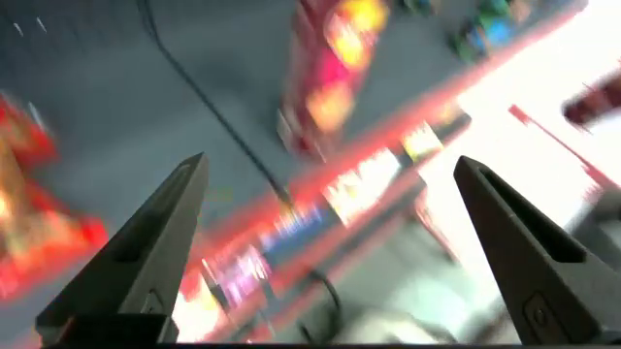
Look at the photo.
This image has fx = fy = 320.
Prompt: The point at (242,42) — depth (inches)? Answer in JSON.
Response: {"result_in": 17.9}

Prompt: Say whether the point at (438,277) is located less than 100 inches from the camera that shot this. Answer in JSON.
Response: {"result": true}

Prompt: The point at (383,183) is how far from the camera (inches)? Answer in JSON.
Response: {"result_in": 34.0}

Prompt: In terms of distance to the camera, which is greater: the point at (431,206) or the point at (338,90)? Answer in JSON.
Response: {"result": "point at (431,206)"}

